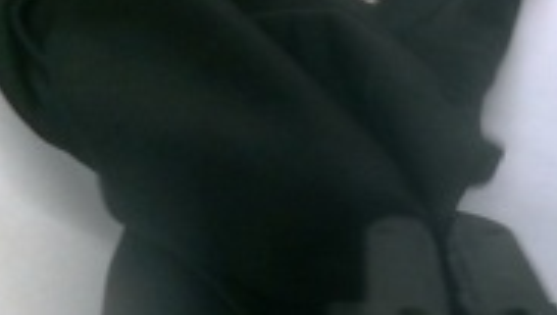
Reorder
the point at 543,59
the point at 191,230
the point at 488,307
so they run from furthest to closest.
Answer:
the point at 543,59 > the point at 191,230 > the point at 488,307

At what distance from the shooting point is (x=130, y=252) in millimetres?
192

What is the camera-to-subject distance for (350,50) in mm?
191

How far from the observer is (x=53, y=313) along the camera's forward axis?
18.7 cm

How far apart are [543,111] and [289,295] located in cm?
11.7

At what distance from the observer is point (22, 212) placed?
21.3cm

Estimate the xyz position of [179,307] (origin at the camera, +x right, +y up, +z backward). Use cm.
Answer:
(-2.6, -4.0, -17.7)

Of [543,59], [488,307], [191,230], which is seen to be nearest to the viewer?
[488,307]

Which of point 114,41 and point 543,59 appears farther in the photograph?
point 543,59

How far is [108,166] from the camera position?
0.597ft

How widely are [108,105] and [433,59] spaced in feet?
0.360

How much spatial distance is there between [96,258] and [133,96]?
5.1cm

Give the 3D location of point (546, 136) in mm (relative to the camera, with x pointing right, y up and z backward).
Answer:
(89, 7, -214)

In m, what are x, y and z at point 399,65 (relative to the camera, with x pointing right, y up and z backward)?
(0.035, 0.026, -0.191)

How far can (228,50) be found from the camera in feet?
0.567

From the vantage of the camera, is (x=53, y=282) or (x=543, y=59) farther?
(x=543, y=59)

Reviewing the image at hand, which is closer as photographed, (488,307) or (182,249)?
(488,307)

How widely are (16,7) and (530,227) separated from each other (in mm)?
182

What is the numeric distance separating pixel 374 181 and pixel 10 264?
0.361 feet

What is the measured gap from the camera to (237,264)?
169 millimetres

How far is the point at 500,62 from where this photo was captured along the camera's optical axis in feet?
0.783

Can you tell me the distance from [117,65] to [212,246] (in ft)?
0.176

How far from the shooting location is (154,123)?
0.174 m
